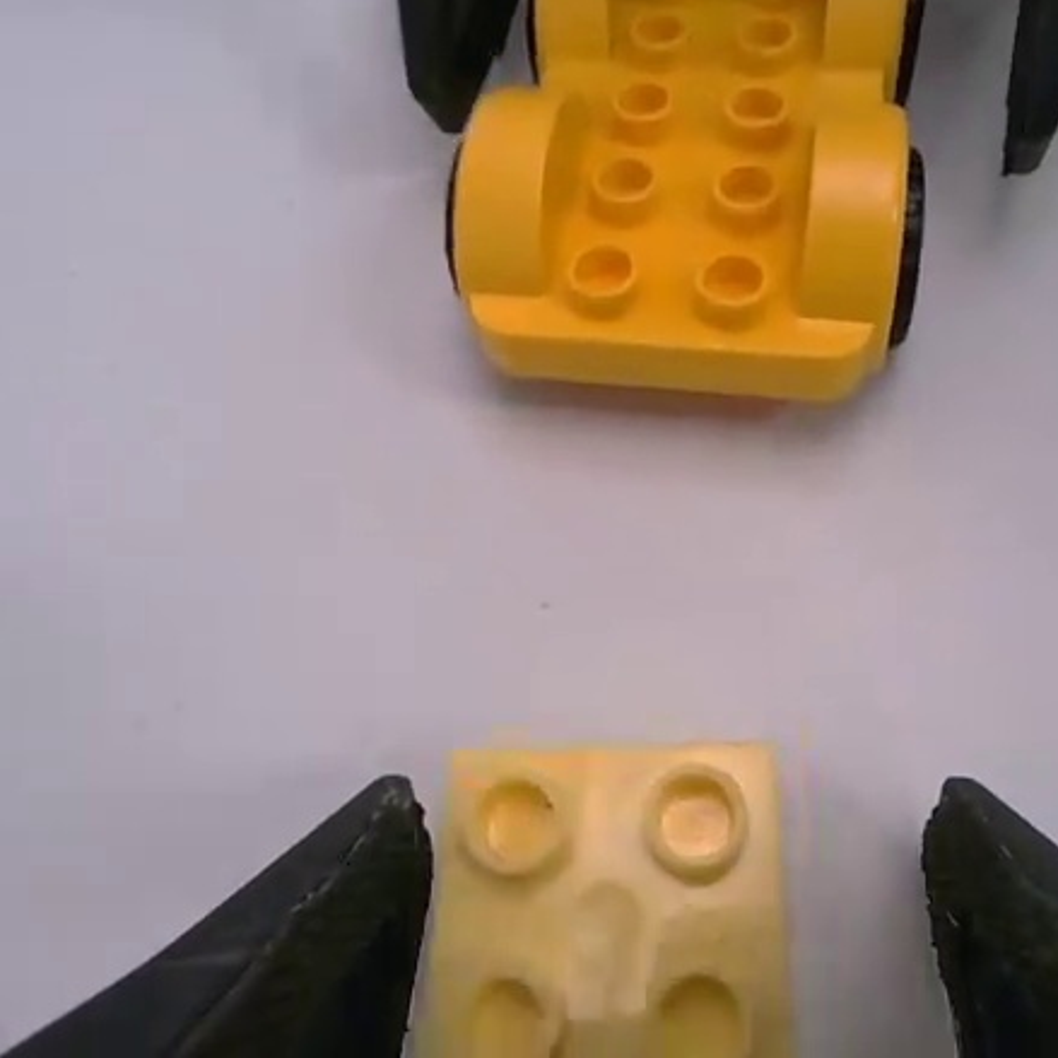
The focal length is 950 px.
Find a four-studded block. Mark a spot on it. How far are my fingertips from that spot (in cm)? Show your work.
Where the fingertips would meet: pixel (671, 830), depth ≈ 9.5 cm
Four-studded block: pixel (606, 904), depth ≈ 8.5 cm
Ahead = object depth - fingertip depth = 8.5 - 9.5 = -1.0 cm
Right of the fingertips ≈ -0.6 cm
Down from the fingertips ≈ 0.3 cm
Total distance = sqrt(ahead^2 + right^2 + down^2) = sqrt((-1.0)^2 + (-0.6)^2 + 0.3^2) = 1.2 cm
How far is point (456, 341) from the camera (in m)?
0.144
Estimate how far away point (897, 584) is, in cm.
12.1
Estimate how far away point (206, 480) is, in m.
0.133
